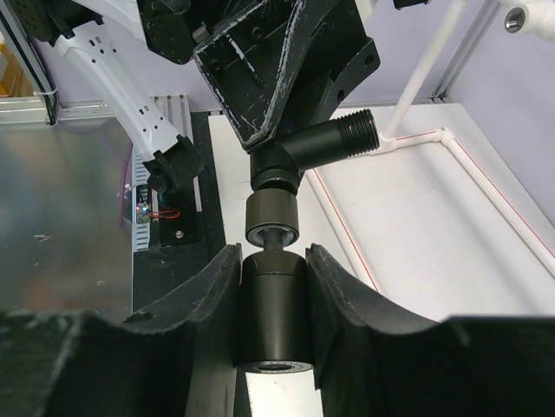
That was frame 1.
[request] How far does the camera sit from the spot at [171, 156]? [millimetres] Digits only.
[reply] 520
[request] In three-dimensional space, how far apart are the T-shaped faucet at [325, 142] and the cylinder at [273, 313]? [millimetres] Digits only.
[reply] 80
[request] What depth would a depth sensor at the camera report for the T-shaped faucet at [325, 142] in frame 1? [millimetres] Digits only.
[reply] 154
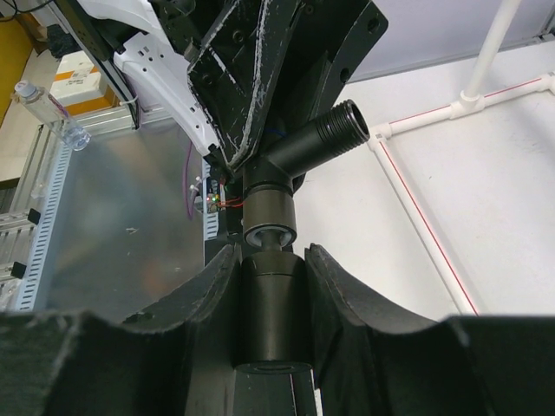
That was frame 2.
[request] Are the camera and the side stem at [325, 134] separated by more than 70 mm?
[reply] Yep
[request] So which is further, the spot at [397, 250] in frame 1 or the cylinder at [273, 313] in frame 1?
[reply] spot at [397, 250] in frame 1
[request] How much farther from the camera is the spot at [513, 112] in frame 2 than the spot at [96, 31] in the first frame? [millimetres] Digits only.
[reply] 228
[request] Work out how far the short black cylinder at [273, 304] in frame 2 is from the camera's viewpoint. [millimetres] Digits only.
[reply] 107
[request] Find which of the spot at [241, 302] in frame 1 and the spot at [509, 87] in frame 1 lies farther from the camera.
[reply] spot at [509, 87] in frame 1
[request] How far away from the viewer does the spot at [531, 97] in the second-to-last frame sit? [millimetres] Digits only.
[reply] 749
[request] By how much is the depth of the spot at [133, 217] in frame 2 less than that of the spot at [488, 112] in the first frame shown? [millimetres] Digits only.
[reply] 176
